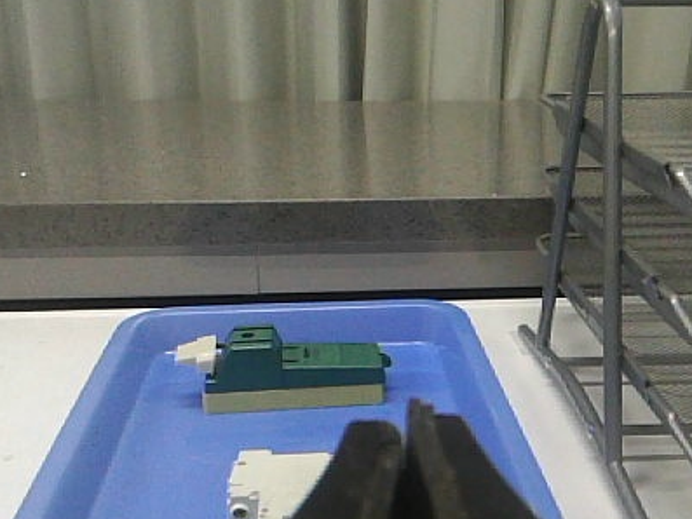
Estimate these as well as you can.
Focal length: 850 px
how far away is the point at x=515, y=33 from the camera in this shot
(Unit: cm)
That's 118.4 cm.
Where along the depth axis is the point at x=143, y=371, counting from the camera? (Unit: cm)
62.0 cm, roughly.
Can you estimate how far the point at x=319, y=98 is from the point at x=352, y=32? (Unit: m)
Straight line: 0.101 m.
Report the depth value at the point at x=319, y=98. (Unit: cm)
120.6 cm, roughly.
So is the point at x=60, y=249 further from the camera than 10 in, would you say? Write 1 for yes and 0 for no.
1
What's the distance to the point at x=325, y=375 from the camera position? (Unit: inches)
Its depth is about 22.3 in.
